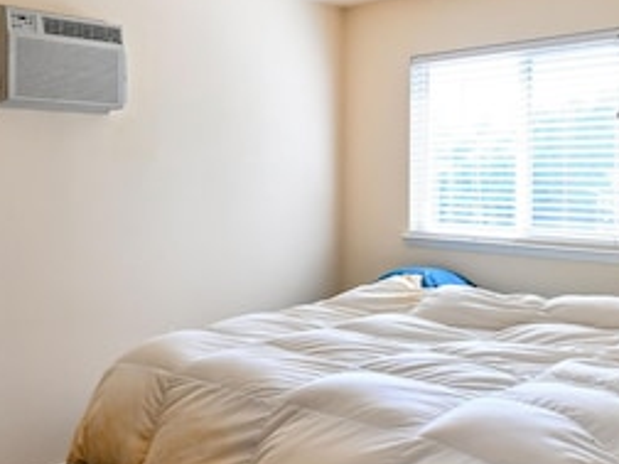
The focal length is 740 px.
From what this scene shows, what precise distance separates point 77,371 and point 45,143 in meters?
1.02

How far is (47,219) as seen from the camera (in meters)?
3.00

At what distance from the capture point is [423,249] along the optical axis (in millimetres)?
4234

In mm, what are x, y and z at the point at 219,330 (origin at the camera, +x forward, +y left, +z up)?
(2799, 353, -366)

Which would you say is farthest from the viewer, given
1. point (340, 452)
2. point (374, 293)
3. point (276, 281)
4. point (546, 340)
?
point (276, 281)

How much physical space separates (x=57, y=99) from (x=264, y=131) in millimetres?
1411

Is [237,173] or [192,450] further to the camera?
[237,173]

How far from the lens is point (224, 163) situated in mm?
3789

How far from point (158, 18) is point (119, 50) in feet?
1.42

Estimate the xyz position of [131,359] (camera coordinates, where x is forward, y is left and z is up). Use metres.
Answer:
(2.48, 0.62, -0.43)

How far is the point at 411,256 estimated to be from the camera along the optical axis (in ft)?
14.1

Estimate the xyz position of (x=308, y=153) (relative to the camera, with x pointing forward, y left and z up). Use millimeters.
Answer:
(4317, 30, 466)

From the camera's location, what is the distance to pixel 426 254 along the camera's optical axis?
4231 millimetres

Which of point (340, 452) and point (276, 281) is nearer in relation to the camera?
point (340, 452)

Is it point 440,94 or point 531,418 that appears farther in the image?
point 440,94

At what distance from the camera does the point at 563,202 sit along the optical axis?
3757mm

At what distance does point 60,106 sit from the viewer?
2.92 metres

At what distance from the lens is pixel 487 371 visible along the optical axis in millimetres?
2465

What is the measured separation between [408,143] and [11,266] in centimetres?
232

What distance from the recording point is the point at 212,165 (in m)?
3.72

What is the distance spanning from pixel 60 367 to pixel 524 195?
2384 mm

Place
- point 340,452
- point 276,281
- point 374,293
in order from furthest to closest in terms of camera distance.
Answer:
point 276,281
point 374,293
point 340,452

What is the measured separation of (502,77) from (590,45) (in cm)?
43
